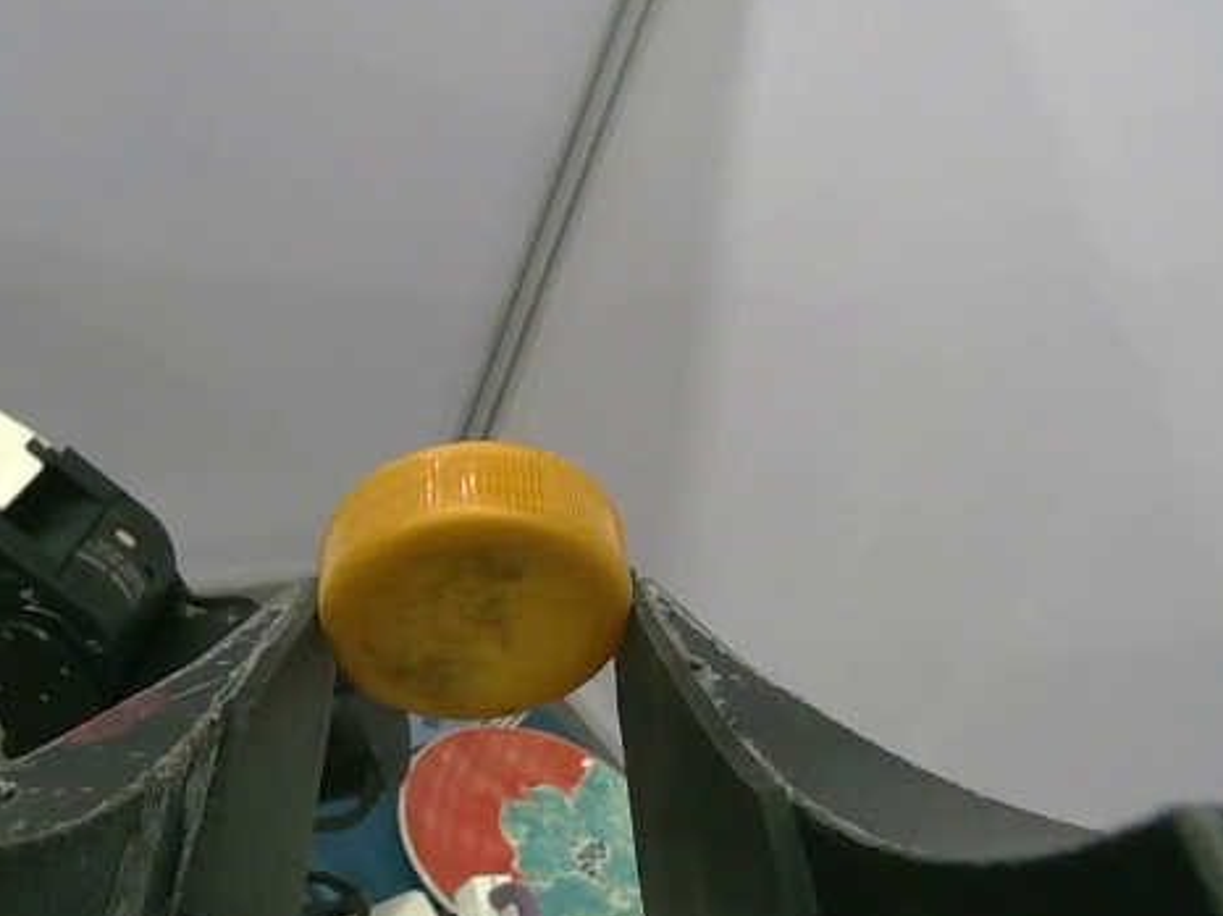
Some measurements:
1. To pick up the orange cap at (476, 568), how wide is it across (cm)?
It measures about 3.9 centimetres.
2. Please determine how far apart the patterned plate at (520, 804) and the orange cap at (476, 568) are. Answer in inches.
Close to 28.1 inches.
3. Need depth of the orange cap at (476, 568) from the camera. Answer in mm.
It's about 126 millimetres away.
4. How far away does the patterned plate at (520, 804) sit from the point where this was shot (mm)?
793 millimetres from the camera.
